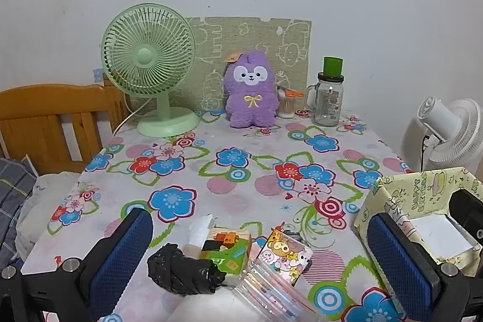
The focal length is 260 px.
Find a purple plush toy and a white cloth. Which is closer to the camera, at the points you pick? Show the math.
Purple plush toy: pixel (250, 77), depth ≈ 66.3 cm
White cloth: pixel (51, 188), depth ≈ 50.5 cm
Compare the depths: 50.5 < 66.3
Closer to the camera: white cloth
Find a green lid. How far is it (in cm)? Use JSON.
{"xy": [331, 63], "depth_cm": 63.3}
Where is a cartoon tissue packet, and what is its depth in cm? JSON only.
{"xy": [282, 253], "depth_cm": 25.1}
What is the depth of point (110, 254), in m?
0.073
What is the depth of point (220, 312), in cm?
21.6
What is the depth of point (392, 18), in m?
0.707
